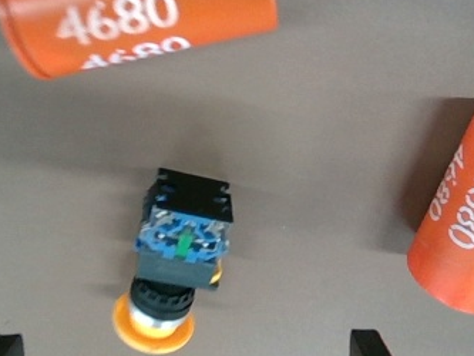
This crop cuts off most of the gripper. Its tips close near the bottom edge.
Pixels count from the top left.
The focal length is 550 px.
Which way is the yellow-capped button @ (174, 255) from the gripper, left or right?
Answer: left
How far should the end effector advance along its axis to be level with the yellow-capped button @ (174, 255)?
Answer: 64 mm
